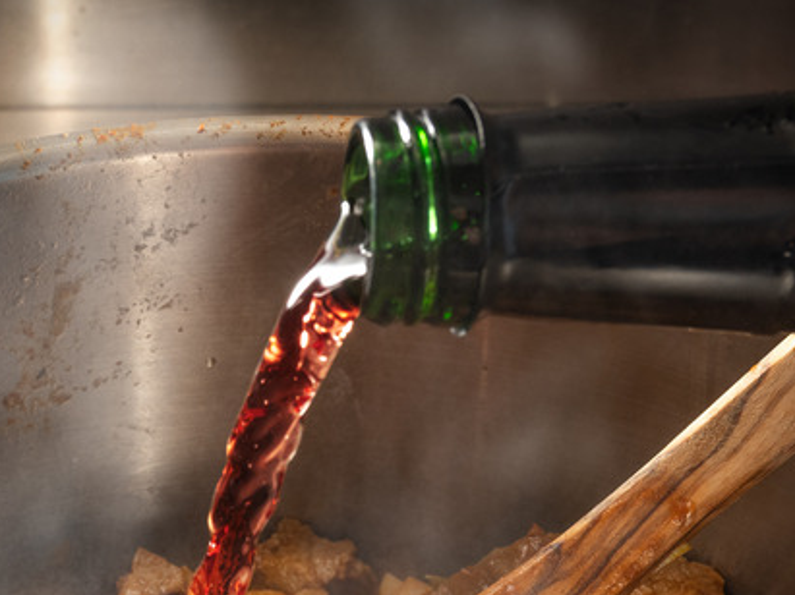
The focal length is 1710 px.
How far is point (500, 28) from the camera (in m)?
0.401
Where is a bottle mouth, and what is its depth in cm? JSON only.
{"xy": [418, 213], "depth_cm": 21.0}
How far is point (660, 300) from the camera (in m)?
0.209
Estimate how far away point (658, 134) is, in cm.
20.4
